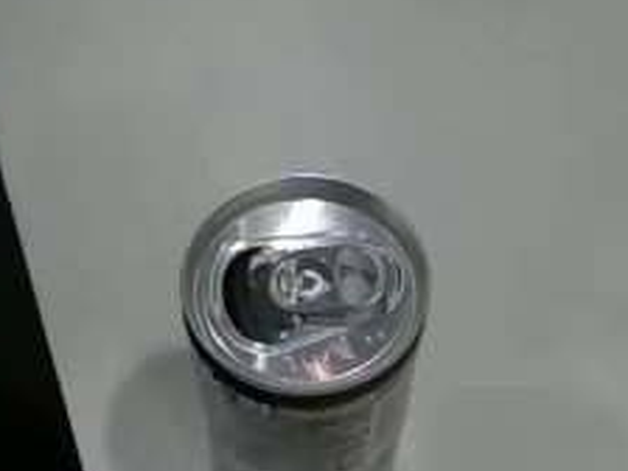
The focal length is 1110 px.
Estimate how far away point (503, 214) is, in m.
0.361
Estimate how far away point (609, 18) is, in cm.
40.5
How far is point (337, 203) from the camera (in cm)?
23.8
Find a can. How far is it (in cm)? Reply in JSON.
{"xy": [304, 332], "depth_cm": 22.5}
